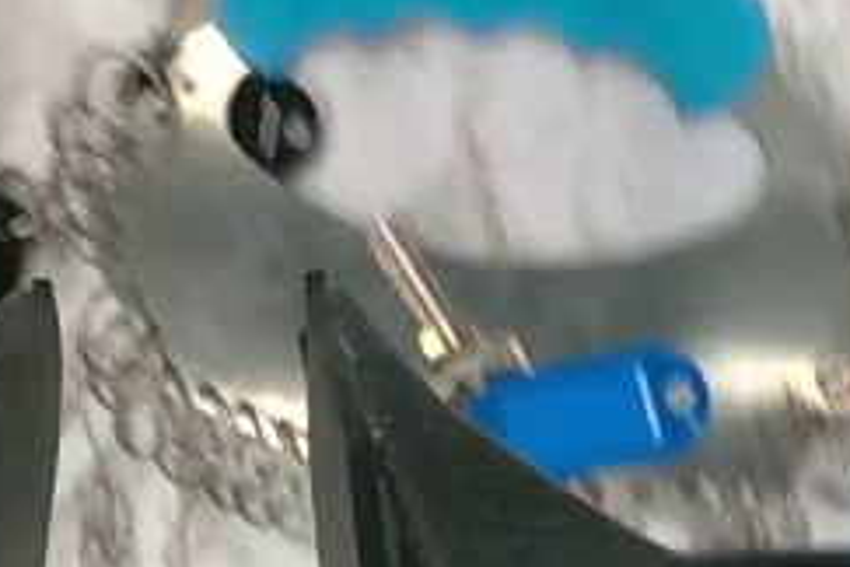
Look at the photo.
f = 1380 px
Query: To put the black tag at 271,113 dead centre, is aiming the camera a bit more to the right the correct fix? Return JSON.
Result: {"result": "no"}
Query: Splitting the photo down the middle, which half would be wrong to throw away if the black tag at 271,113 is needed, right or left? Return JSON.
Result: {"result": "left"}
